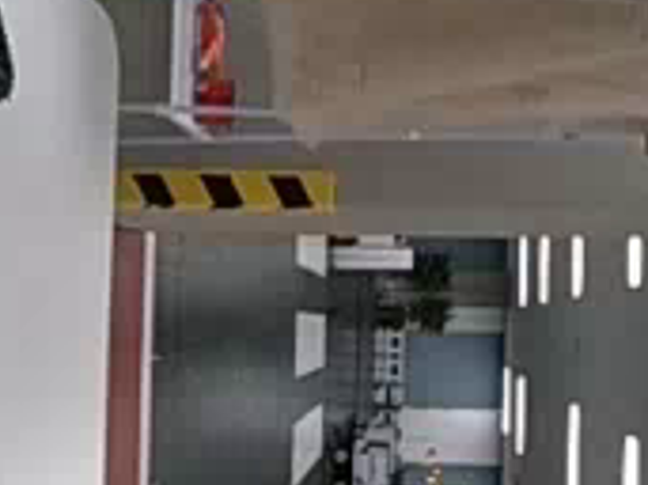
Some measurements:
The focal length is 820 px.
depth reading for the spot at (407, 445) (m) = 8.55
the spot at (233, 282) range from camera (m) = 4.64
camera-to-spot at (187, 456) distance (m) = 3.77
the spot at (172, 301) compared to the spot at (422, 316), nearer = spot at (172, 301)
